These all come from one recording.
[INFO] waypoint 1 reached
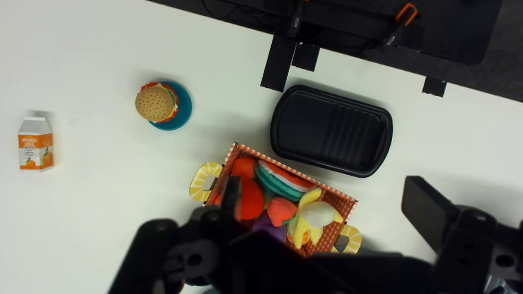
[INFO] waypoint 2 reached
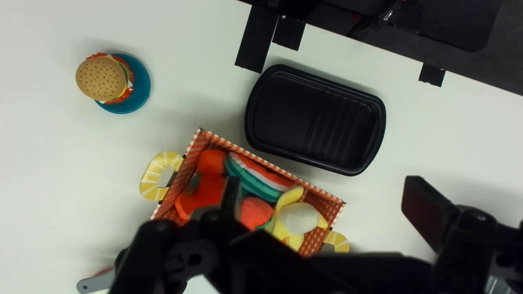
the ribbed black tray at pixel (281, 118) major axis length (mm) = 258
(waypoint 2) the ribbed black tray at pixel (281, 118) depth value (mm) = 551
